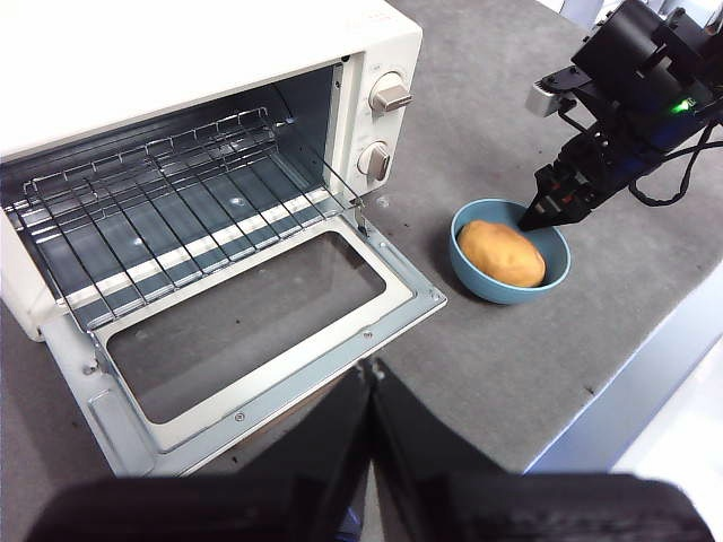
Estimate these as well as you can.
Find the distance between the surface at (260, 420) and the camera. Measure in millimetres.

371

Does the surface at (349, 468) appear closer to the camera than the surface at (44, 95) in this picture? Write 1 for yes and 0 for no.

1

Is it the surface at (110, 274) or the surface at (157, 18) that's farther from the camera?

surface at (110, 274)

How far does the camera sit from the surface at (159, 62)? Measure in millimetres.

341

